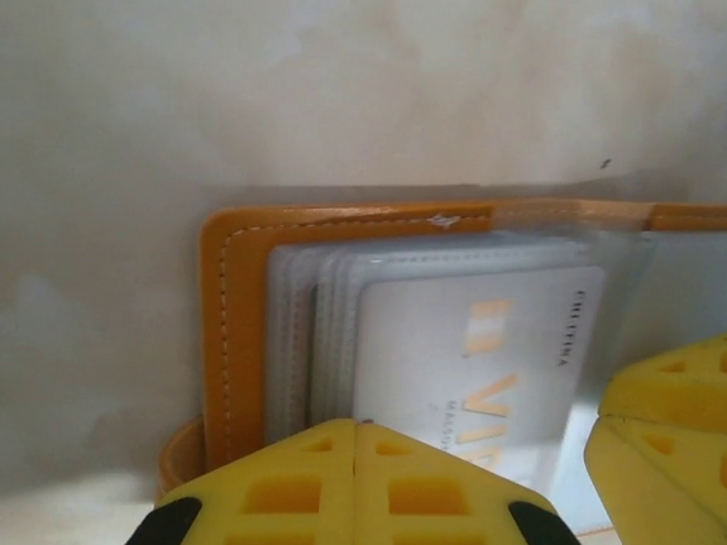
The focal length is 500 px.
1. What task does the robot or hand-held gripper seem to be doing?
It seems to be reaching for a card or the card holder that contains it.
2. What's the depth of the card holder located at <235, 325> in this frame? No need to be exact.
9 centimetres.
3. Now find how far the whitish credit card located at <460, 350> is from the card holder located at <235, 325>. No need to be exact.
4 centimetres.
4. Does point <320, 374> fall at a range of less than 5 centimetres from the camera?
No.
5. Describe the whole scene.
An open orange-brown card holder with stitched edges and clear plastic sleeves lies on a pale, mottled surface. A whitish card with orange lettering shows in the sleeves. Yellow gripper fingers with cut-out holes reach in from the bottom and right.
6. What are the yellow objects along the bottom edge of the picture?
Gripper fingers
